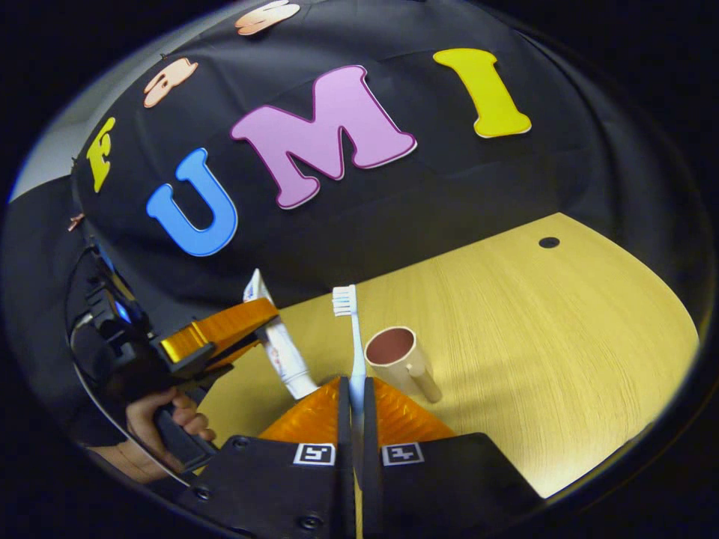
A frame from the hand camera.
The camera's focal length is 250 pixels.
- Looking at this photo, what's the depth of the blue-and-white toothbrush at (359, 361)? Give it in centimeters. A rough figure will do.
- 14 cm
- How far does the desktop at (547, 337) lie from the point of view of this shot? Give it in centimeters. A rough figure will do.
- 26 cm
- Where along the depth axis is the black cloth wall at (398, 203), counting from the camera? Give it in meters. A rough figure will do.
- 0.54 m
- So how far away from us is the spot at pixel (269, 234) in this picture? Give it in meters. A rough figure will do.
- 0.60 m
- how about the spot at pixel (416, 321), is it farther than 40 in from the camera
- nope
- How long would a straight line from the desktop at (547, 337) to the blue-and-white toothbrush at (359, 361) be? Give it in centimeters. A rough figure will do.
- 31 cm
